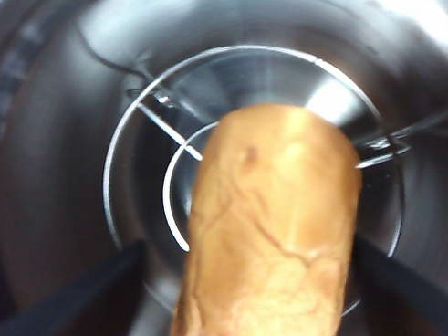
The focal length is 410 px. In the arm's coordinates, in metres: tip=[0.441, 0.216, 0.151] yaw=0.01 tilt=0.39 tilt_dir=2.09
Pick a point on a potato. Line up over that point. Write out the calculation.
Potato: pixel (269, 245)
Going straight down, the gripper lands at: (251, 251)
Gap right in the image ≈ 0.009 m
Gap up in the image ≈ 0.008 m
Image right, in the arm's axes = (cos(yaw), sin(yaw)) = (cos(0.01), sin(0.01)) = (1.000, 0.010)
Image up, in the arm's axes = (-sin(yaw), cos(yaw)) = (-0.010, 1.000)
Move = gap right * image right + gap up * image up = 0.009 * (1.000, 0.010) + 0.008 * (-0.010, 1.000) = (0.009, 0.008) m
Goal = tip + move = (0.441, 0.216) + (0.009, 0.008) = (0.450, 0.224) m
Distance to move = sqrt(0.009^2 + 0.008^2) = 0.012 m
Lined up before moving (within 0.02 m)? 0.012 < 0.02, so yes
